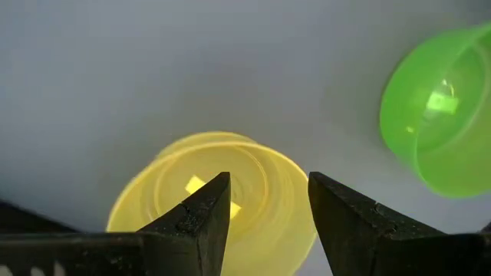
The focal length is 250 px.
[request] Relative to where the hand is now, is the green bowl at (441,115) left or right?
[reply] right
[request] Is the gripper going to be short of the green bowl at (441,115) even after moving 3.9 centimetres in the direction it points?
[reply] yes
